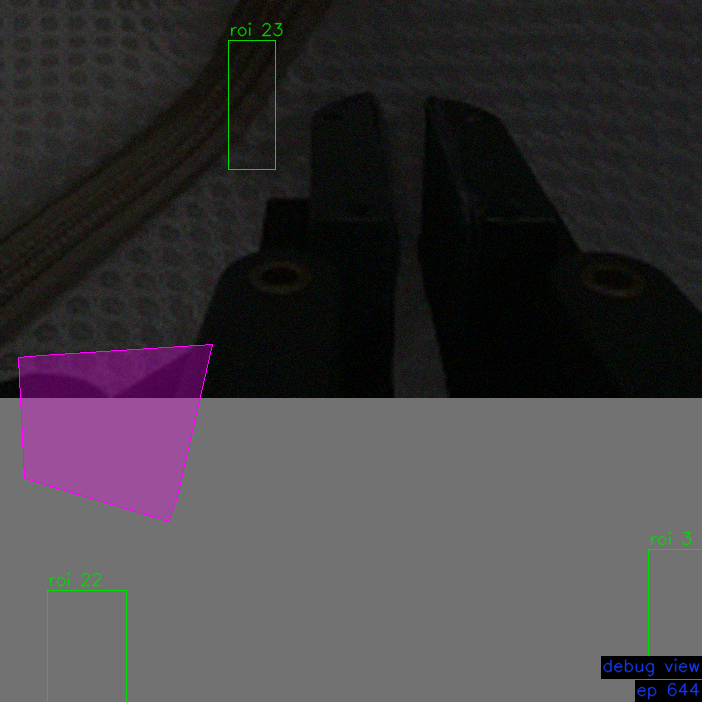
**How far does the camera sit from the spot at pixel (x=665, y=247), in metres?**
~0.111m

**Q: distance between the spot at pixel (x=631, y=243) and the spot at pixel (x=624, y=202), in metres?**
~0.006m

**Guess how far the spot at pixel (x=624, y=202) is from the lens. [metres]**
~0.111m

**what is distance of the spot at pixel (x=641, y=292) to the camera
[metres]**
~0.069m

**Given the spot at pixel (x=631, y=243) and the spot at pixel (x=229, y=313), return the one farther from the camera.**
The spot at pixel (x=631, y=243)

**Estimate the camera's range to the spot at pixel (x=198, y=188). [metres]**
~0.106m

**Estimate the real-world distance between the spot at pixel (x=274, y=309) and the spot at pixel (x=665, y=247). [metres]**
~0.069m

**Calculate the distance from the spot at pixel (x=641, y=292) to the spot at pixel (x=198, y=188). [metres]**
~0.061m

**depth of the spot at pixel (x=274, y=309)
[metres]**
~0.067m

